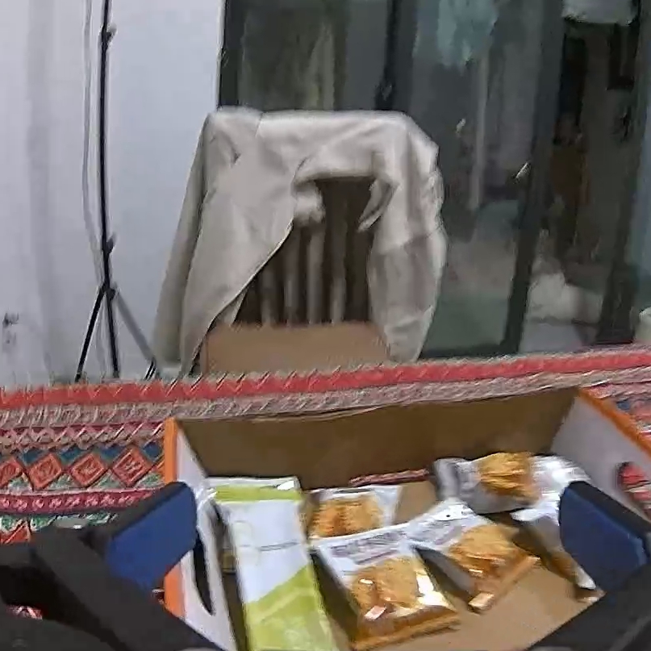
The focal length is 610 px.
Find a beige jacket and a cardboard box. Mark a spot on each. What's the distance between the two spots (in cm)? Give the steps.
Beige jacket: pixel (256, 169), depth ≈ 112.0 cm
Cardboard box: pixel (243, 347), depth ≈ 115.3 cm
Offset in the image plane ≈ 34.5 cm
Depth offset = 115.3 - 112.0 = 3.3 cm
Distance = √(offset in the image plane² + depth offset²) = √(34.5² + 3.3²) = 34.7 cm
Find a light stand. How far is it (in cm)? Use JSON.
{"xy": [108, 300], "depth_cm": 154.1}
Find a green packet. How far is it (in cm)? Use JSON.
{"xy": [283, 609], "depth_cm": 29.8}
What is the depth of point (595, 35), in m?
2.777
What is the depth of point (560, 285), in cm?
281.0
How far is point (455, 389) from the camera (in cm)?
59.9
